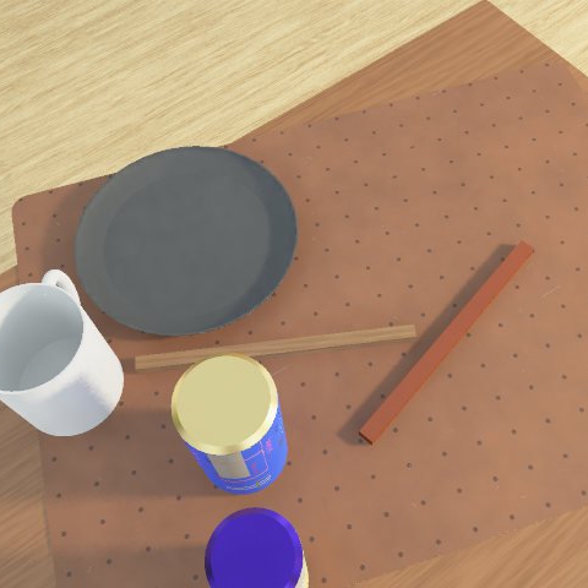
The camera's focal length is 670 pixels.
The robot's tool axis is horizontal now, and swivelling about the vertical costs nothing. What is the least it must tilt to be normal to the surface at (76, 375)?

0°

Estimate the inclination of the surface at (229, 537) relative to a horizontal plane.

0°

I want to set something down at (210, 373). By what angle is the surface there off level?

0°

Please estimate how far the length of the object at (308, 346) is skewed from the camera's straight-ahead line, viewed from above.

88°

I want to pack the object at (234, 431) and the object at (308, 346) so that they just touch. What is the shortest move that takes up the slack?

4.2 centimeters

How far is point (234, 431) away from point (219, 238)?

24.8 centimeters

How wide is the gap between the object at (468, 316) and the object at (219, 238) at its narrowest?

12.9 centimeters

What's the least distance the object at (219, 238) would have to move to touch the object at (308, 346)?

1.3 centimeters

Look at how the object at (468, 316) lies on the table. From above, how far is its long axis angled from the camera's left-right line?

48°

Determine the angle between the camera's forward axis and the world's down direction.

28°

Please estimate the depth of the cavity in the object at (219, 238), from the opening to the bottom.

1.2 centimeters

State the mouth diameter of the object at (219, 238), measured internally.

19.6 centimeters

